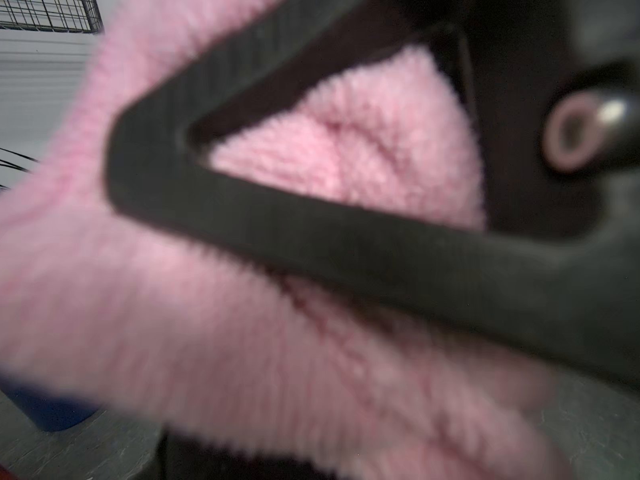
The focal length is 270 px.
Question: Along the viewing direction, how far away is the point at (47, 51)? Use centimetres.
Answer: 43.1 centimetres

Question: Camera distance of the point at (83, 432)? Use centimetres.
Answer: 25.4 centimetres

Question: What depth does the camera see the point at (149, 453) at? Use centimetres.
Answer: 24.0 centimetres

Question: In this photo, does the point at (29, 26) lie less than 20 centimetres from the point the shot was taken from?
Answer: no

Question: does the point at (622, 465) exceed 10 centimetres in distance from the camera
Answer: yes

